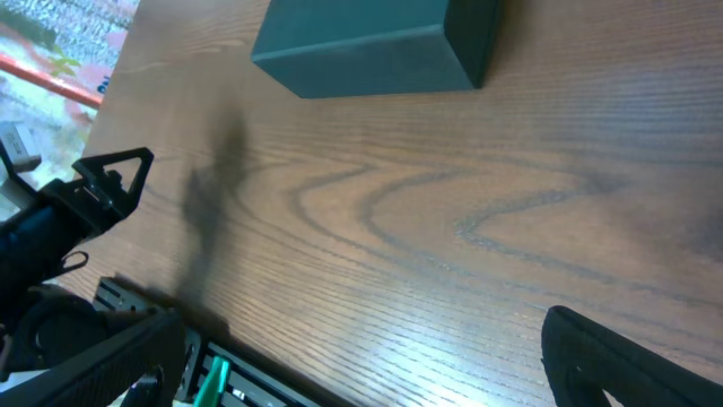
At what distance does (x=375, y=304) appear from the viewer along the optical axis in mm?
308

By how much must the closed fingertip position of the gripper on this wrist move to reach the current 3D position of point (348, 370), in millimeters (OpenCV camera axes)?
(-8, 106, 212)

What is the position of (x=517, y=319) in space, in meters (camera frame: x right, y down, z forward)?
(0.107, 0.079, 0.245)

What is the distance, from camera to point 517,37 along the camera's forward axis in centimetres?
29.9

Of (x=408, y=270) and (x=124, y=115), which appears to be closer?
(x=408, y=270)

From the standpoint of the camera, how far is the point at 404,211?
0.32 metres

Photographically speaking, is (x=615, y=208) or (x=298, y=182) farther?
(x=298, y=182)

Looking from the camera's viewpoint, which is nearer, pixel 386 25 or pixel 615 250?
pixel 615 250

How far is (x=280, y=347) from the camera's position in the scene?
0.35 metres

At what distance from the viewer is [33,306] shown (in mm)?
321

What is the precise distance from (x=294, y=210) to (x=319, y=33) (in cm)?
17.7

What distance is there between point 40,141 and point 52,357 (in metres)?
0.91

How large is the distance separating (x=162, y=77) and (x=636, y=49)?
0.72 metres

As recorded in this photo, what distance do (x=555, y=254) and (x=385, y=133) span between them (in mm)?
180

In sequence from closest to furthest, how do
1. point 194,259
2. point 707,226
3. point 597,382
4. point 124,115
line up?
1. point 597,382
2. point 707,226
3. point 194,259
4. point 124,115

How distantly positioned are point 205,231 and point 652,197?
1.501ft

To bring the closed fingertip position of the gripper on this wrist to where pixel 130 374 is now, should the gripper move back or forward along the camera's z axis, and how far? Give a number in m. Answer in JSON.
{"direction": "back", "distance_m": 0.019}

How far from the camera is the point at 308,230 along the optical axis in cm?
37.3

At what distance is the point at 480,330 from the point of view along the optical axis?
0.26 metres

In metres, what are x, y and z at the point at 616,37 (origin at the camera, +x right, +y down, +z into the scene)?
(0.183, -0.116, 0.257)

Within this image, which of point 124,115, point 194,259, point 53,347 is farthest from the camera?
point 124,115

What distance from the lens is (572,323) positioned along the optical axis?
8.2cm

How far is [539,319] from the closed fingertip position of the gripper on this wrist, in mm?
191

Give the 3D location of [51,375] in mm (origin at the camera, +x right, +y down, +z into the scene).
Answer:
(-54, 30, 64)

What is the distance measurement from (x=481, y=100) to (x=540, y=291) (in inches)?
6.17

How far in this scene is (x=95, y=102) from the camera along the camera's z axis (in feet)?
3.43

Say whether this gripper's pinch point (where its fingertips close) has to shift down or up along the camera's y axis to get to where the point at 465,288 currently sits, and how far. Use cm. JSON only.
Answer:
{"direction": "down", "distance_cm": 2.9}
